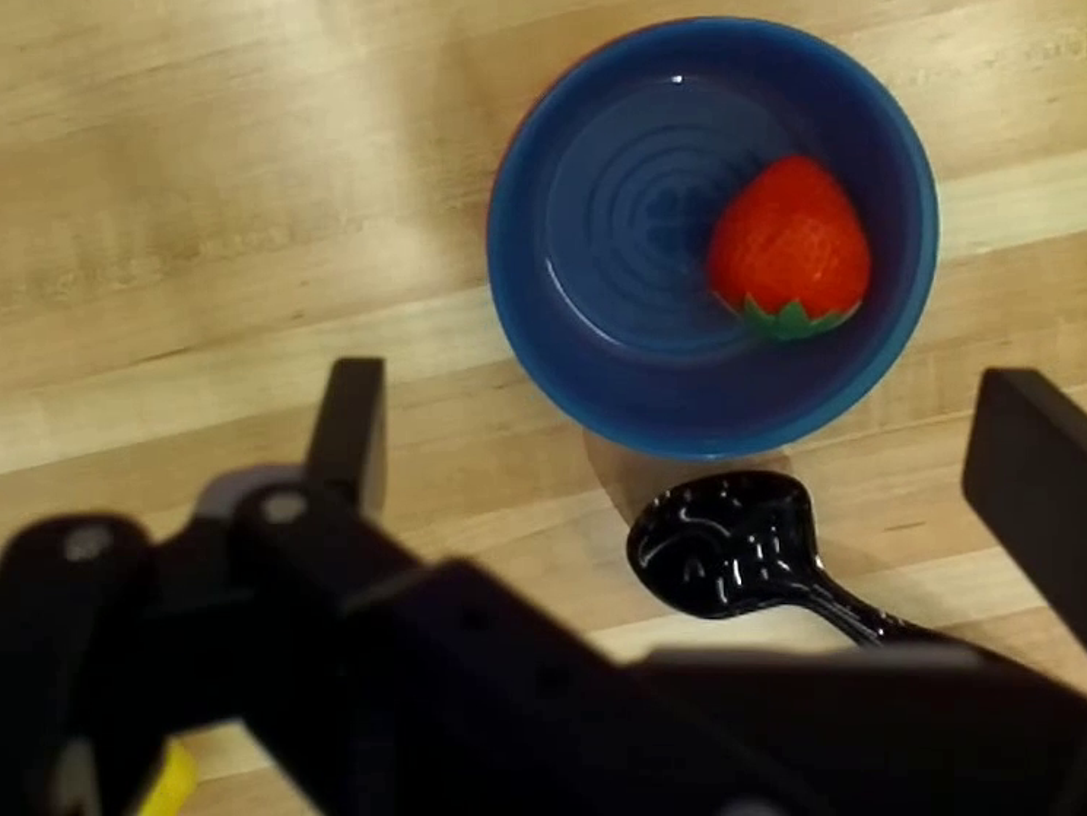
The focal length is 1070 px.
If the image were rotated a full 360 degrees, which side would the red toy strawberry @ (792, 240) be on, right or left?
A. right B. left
A. right
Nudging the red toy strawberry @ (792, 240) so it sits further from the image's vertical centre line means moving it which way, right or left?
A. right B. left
A. right
